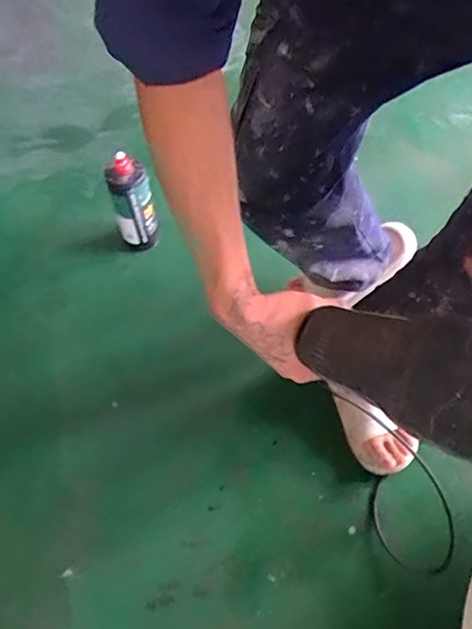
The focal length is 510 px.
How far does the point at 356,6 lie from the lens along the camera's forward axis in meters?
0.422

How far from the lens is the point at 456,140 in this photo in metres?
1.322

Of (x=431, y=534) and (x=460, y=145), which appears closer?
(x=431, y=534)

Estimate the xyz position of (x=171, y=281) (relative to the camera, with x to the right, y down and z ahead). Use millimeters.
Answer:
(-138, -71, 1087)

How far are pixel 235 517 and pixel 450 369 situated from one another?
26.73 inches

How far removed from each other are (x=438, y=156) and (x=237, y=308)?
109.4 cm

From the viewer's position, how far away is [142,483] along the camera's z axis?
907 mm

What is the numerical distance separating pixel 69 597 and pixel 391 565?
1.668ft

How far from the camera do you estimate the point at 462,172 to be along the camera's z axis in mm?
1330

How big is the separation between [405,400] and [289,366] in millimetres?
194

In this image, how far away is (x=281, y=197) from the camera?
575mm

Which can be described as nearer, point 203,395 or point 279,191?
point 279,191

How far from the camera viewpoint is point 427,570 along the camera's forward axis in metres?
0.786

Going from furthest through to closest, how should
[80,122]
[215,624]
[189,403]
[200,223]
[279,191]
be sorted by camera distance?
[80,122], [189,403], [215,624], [279,191], [200,223]

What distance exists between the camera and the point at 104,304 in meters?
1.064

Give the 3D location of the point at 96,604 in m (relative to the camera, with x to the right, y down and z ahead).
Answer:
(-0.217, 0.451, 0.793)

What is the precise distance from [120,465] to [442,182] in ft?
3.467

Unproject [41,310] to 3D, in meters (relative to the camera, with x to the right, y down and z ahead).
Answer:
(-0.397, -0.008, 1.035)

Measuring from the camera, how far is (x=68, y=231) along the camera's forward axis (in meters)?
1.154

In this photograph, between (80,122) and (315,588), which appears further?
(80,122)

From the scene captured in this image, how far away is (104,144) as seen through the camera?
1.319 metres

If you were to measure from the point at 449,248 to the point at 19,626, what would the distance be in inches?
32.06

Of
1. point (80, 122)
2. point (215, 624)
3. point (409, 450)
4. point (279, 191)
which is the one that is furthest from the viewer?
point (80, 122)
